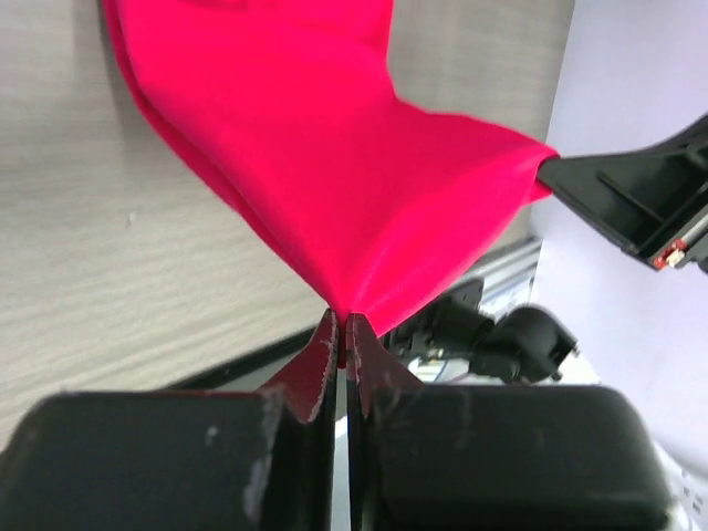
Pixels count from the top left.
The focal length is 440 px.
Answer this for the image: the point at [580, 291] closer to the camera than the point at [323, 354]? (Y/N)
N

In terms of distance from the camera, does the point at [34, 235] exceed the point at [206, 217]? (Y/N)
N

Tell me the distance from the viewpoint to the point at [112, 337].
25.8 centimetres

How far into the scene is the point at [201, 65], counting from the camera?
22.0 centimetres

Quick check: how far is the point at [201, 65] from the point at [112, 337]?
16.4 centimetres

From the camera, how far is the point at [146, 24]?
20.7 centimetres

